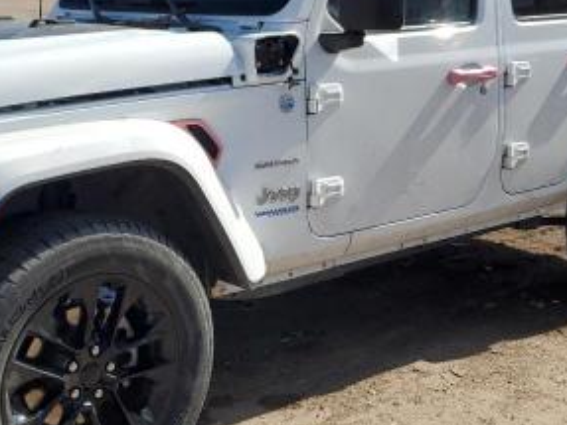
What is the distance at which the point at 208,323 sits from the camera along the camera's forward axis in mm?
3529

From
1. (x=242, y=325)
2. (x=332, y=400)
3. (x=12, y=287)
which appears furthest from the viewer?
(x=242, y=325)

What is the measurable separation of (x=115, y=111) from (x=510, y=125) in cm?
203

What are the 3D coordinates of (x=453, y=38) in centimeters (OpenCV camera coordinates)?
(69, -71, 436)

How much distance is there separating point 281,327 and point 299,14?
186 cm

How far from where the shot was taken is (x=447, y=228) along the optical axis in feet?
15.1

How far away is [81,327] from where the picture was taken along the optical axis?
3286mm

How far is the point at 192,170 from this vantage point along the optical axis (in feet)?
11.1

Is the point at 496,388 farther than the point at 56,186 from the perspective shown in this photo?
Yes

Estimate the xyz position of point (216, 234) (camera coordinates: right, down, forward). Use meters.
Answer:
(-0.23, 0.07, 3.57)

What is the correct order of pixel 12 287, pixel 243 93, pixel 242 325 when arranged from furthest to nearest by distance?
pixel 242 325, pixel 243 93, pixel 12 287

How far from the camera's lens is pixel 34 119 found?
3182 millimetres

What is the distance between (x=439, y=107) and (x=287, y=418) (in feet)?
4.54

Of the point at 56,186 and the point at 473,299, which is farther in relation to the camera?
the point at 473,299

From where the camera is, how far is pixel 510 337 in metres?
5.06

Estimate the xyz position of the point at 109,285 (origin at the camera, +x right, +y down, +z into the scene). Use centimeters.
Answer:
(-55, 23, 330)

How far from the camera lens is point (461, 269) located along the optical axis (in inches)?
239

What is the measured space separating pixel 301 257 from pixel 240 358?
93 centimetres

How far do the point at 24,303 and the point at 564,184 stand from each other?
2.91 metres

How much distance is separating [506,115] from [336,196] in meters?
1.06

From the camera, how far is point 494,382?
4.53m

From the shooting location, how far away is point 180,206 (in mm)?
3684

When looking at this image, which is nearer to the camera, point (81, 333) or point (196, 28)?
point (81, 333)
